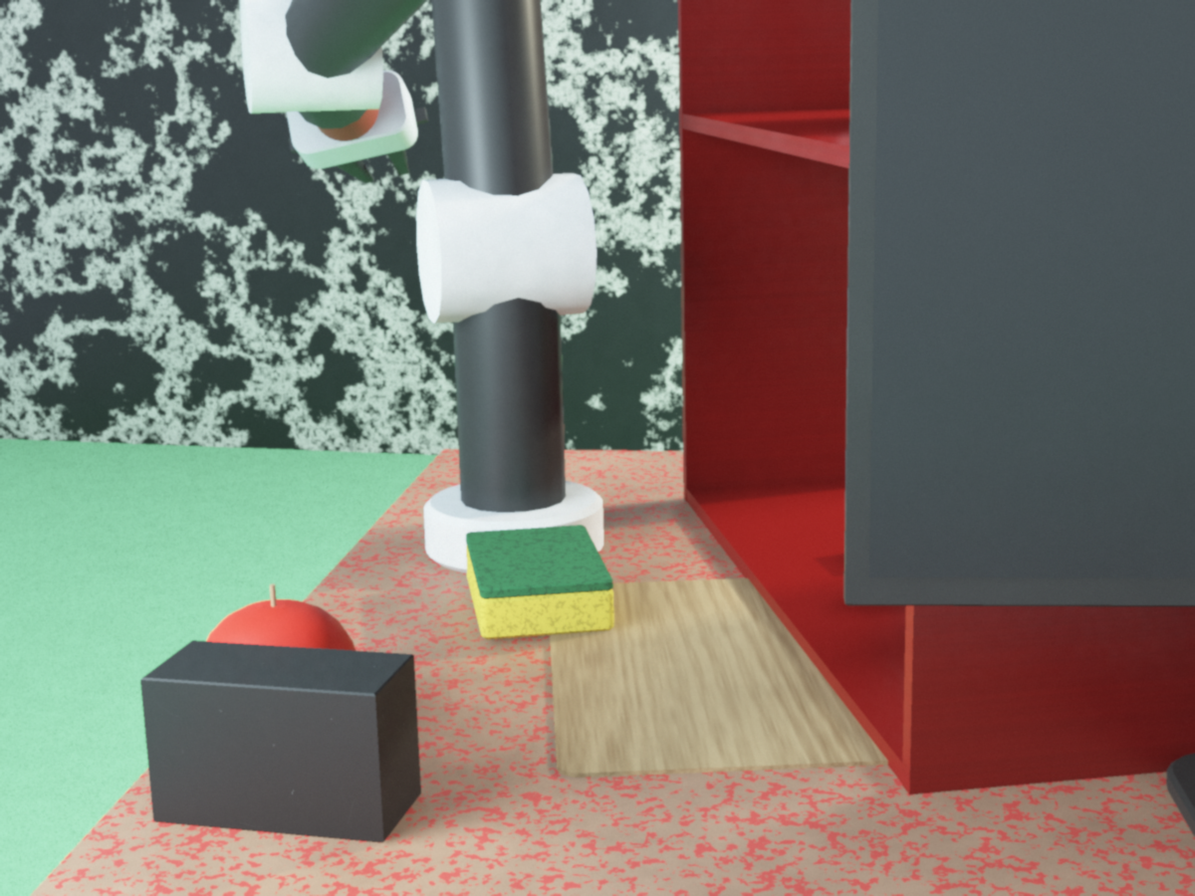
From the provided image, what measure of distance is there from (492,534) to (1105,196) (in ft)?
1.65

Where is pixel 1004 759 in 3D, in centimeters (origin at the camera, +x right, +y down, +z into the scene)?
(17.7, 13.5, 73.0)

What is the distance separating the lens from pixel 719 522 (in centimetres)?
110.8

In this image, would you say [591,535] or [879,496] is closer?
[879,496]

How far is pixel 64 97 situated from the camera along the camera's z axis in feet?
14.14

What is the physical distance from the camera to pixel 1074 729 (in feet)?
2.40

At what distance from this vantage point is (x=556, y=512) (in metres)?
1.05

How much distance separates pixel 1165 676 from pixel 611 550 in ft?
1.41

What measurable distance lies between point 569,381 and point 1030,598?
3.54 metres

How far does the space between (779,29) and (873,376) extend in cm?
56.5

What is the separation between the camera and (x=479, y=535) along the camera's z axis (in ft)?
3.33

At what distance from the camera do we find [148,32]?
4.21 metres

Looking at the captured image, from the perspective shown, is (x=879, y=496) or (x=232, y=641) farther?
(x=232, y=641)

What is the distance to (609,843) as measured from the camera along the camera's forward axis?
689mm

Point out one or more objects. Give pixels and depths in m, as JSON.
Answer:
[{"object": "sponge", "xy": [538, 581], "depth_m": 0.924}]

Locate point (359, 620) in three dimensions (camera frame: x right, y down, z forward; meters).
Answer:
(-0.137, 0.099, 0.964)

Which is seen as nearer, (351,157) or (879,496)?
(879,496)

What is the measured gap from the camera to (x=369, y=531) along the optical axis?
1141mm
